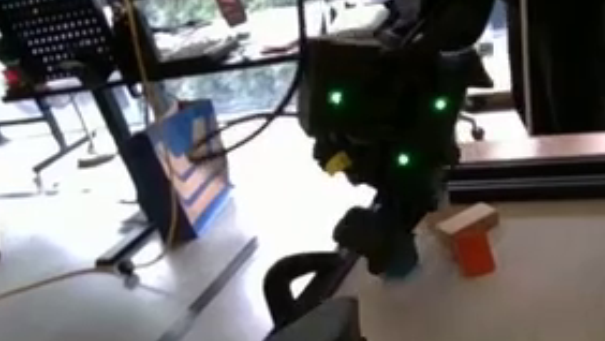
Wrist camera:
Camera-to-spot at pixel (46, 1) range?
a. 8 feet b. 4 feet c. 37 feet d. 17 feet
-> a.
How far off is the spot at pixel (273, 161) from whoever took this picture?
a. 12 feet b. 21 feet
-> a.
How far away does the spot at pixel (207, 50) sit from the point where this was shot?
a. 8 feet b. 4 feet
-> a.
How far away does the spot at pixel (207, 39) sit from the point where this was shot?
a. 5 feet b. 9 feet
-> b.
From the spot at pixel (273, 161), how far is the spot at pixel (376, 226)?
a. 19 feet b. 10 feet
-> b.
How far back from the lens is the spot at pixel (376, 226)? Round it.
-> 2 feet.
